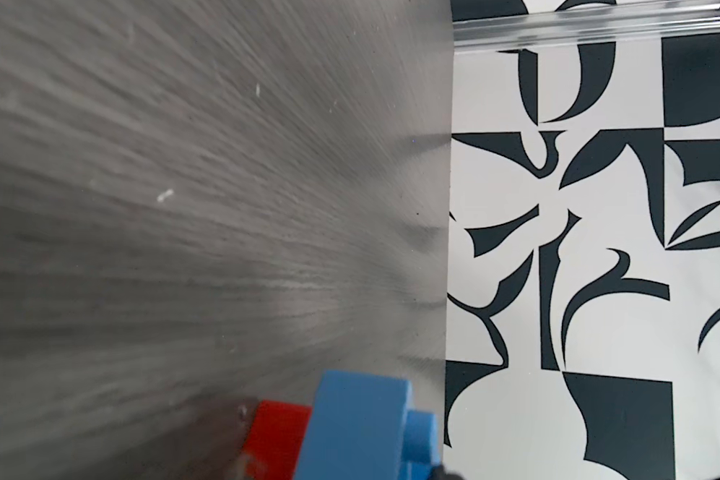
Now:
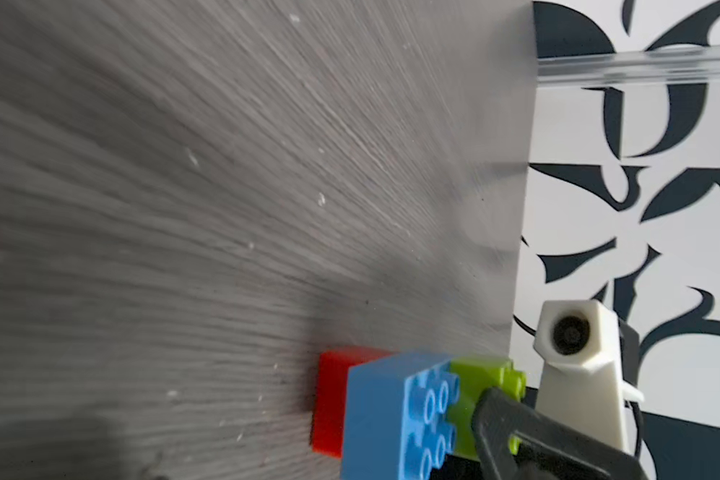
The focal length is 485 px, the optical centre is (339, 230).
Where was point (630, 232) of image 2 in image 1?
[551, 198]
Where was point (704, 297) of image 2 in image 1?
[621, 257]
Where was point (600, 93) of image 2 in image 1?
[515, 56]
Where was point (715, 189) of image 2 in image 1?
[626, 149]
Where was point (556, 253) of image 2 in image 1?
[483, 225]
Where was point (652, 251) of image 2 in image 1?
[572, 216]
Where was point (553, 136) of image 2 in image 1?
[473, 104]
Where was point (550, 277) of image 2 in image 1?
[478, 251]
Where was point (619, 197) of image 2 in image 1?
[539, 164]
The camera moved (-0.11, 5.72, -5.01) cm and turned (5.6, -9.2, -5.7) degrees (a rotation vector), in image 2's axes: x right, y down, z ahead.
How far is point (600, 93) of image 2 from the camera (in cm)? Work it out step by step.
Same point in image 1: (515, 56)
Lens distortion: small, but non-square pixels can throw off triangulation
Estimated depth ≈ 78.2 cm
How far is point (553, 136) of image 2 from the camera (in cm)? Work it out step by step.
Same point in image 1: (473, 104)
Lens distortion: small, but non-square pixels can throw off triangulation
Estimated depth ≈ 79.3 cm
